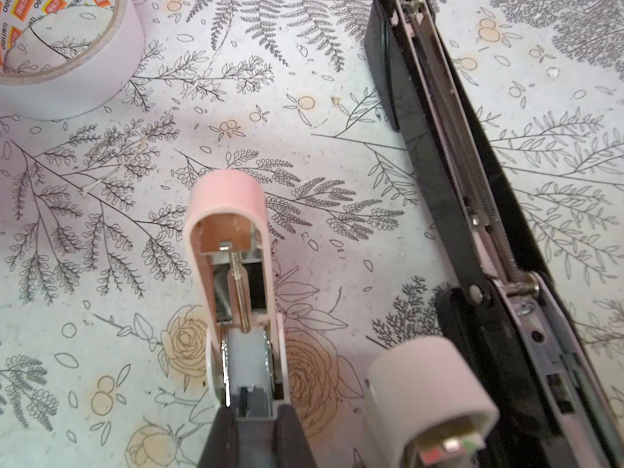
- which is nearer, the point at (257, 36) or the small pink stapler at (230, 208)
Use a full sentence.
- Comparing the point at (257, 36) and the small pink stapler at (230, 208), the smaller distance from the camera belongs to the small pink stapler at (230, 208).
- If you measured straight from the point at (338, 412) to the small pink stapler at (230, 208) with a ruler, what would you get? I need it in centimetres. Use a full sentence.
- The Euclidean distance from the point at (338, 412) to the small pink stapler at (230, 208) measures 9.2cm.
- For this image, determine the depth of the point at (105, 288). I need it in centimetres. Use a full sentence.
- The point at (105, 288) sits 14.0cm from the camera.
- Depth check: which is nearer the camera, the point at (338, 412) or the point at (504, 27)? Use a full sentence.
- Of the point at (338, 412) and the point at (504, 27), nearest the camera position is the point at (338, 412).
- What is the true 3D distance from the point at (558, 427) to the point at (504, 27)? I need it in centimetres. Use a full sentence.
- The distance of the point at (558, 427) from the point at (504, 27) is about 18.9cm.
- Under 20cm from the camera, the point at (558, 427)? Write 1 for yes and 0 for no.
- 1
